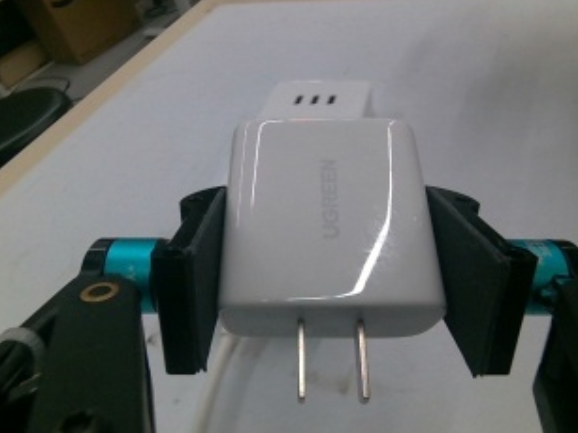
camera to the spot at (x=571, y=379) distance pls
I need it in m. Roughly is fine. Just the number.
0.07
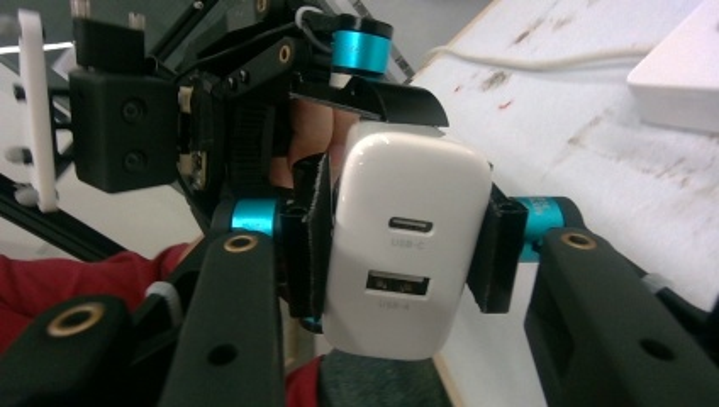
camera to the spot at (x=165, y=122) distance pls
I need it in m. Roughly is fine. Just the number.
0.15
